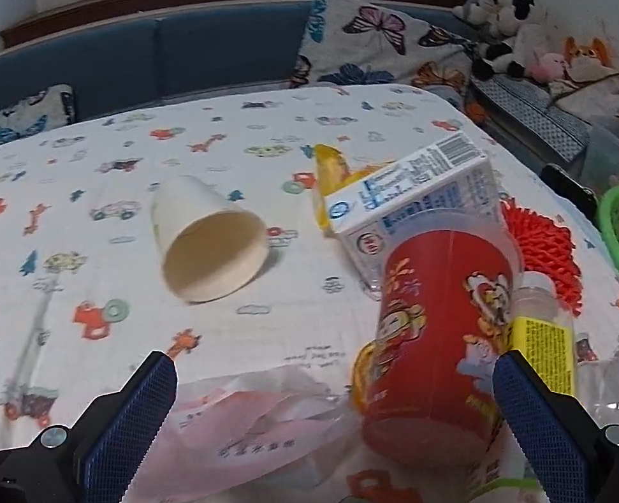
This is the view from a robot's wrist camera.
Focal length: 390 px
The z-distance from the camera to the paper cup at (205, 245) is 24.7 cm.
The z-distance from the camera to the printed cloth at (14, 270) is 28.5 cm.
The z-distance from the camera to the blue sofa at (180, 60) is 110.6 cm.
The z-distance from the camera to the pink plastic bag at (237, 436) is 14.1 cm.
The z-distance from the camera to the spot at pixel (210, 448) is 13.1 cm.
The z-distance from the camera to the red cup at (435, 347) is 15.3 cm.
